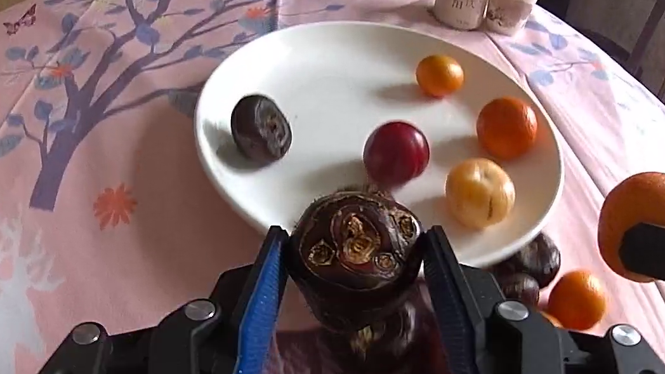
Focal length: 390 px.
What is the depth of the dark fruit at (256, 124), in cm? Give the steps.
True size ≈ 4.3 cm
Opposite edges: (243, 97), (275, 160)
Size in pixels = √((275 - 243)² + (160 - 97)²) = 71 px
Depth = focal length × true size / size in pixels = 390 × 4.3 / 71 = 23.6 cm
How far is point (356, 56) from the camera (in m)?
0.350
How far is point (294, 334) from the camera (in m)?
0.177
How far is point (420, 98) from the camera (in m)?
0.329
